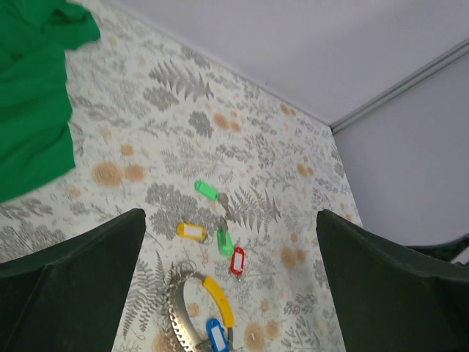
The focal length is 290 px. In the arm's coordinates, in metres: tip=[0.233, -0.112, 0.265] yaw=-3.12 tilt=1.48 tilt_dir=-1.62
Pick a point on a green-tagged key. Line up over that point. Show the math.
Green-tagged key: pixel (206, 190)
Going straight down, the gripper lands at: (89, 294)
Offset right in the image ≈ 0.143 m
Offset up in the image ≈ 0.188 m
Image right, in the arm's axes = (cos(yaw), sin(yaw)) = (cos(-3.12), sin(-3.12)) = (-1.000, -0.022)
Image up, in the arm's axes = (-sin(yaw), cos(yaw)) = (0.022, -1.000)
Move = offset right × image right + offset up × image up = 0.143 × (-1.000, -0.022) + 0.188 × (0.022, -1.000) = (-0.139, -0.191) m
New position = tip + move = (0.233, -0.112) + (-0.139, -0.191) = (0.094, -0.303) m
Length of the move = √((-0.139)² + (-0.191)²) = 0.236 m
Lined up already (within 0.02 m)? 0.236 ≥ 0.02, so no
